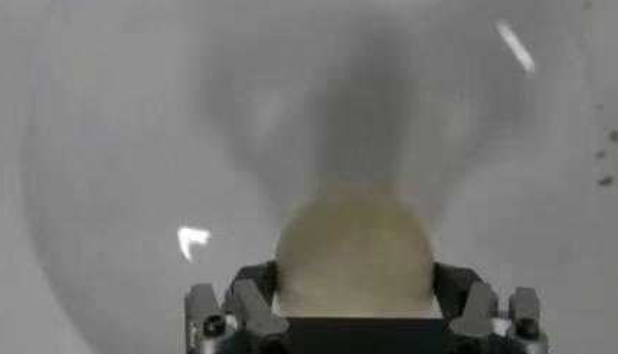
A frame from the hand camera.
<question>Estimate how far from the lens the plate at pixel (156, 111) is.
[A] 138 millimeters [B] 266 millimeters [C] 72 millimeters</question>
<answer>B</answer>
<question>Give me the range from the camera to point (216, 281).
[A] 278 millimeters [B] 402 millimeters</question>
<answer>A</answer>
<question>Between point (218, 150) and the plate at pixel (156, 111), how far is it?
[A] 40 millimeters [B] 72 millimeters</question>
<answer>A</answer>
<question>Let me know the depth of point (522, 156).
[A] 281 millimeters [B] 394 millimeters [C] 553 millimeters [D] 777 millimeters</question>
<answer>A</answer>
